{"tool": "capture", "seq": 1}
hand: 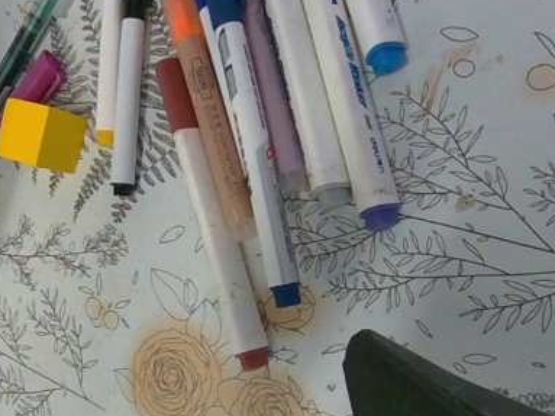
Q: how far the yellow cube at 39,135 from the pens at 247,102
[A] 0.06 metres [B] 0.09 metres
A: [B]
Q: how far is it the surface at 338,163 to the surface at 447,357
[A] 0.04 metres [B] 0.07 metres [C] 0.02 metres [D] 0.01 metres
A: [B]
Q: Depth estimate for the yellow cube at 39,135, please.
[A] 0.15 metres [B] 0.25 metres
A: [B]
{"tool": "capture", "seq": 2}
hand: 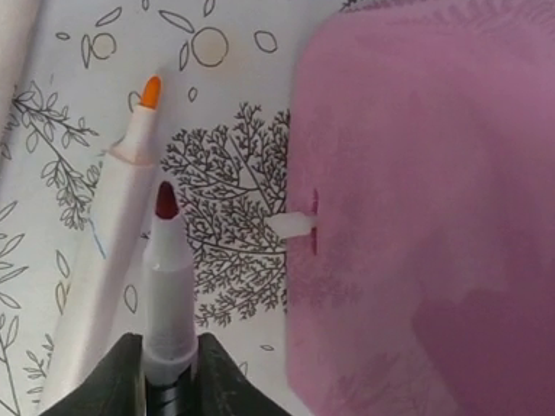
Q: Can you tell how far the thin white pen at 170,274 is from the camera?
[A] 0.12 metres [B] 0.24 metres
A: [A]
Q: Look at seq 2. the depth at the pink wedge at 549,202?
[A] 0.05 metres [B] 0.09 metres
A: [B]
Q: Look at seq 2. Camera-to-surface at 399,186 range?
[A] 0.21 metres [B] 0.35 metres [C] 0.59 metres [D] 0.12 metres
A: [D]
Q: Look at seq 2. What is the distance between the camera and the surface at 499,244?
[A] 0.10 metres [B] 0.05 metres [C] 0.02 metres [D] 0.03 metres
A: [A]
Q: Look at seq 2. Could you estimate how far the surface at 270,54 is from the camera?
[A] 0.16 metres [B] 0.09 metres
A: [A]
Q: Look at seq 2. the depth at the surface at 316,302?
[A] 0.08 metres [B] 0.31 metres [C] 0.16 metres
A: [C]
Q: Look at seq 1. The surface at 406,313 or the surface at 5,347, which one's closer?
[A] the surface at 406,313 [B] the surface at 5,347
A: [A]
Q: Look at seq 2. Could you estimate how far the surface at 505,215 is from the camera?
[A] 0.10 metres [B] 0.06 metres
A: [A]
